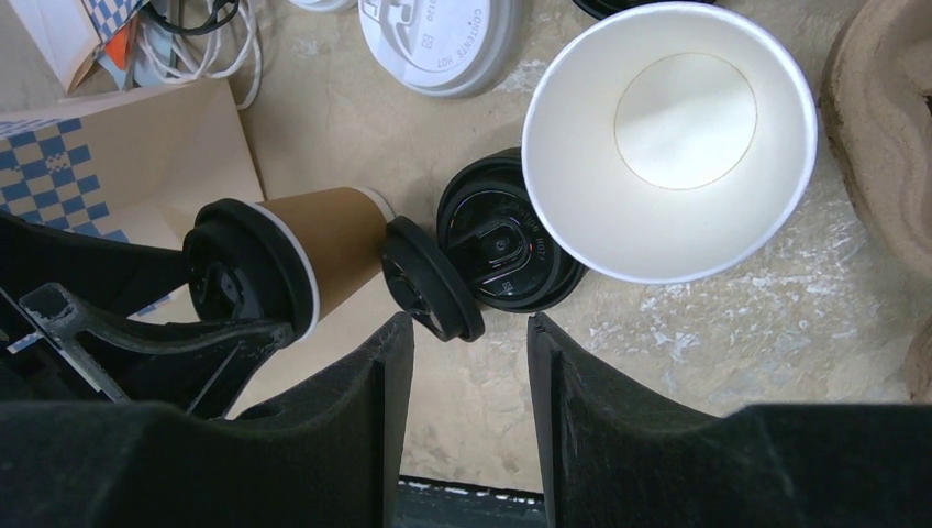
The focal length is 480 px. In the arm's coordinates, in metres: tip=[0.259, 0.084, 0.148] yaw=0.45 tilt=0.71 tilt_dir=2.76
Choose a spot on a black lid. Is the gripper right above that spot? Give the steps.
Black lid: pixel (251, 281)
Going straight down, the gripper lands at: (601, 213)
Gap right in the image ≈ -0.138 m
Gap up in the image ≈ -0.024 m
Image right, in the arm's axes = (cos(yaw), sin(yaw)) = (cos(0.45), sin(0.45)) = (0.900, 0.435)
Image up, in the arm's axes = (-sin(yaw), cos(yaw)) = (-0.435, 0.900)
Move = gap right · image right + gap up · image up = -0.138 · (0.900, 0.435) + (-0.024) · (-0.435, 0.900) = (-0.114, -0.082) m
Goal = tip + move = (0.259, 0.084) + (-0.114, -0.082) = (0.145, 0.002) m
Length of the move = √((-0.114)² + (-0.082)²) = 0.140 m
Lined up (within 0.02 m)? 0.140 ≥ 0.02, so no
